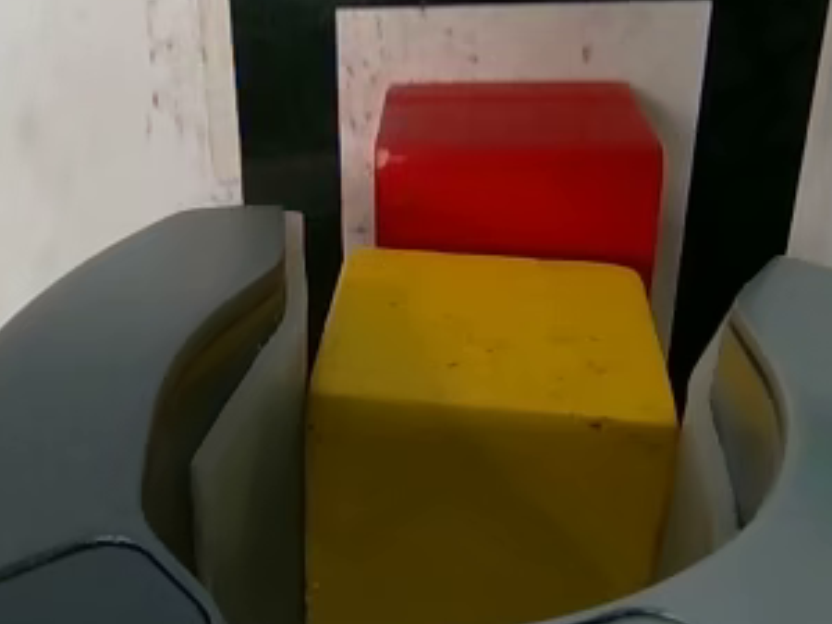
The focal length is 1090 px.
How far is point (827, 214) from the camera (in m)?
0.186
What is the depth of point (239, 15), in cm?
18.4
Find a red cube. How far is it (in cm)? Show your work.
Position in the image: (520, 167)
Opposite edges: (376, 144), (667, 191)
Span in the image = sqrt((667 - 376)**2 + (191 - 144)**2) = 295 px
True span ~ 4.0 cm
Depth = focal length * true span / span in the image = 1090 * 4.0 / 295 = 14.8 cm
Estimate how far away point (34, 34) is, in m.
0.191
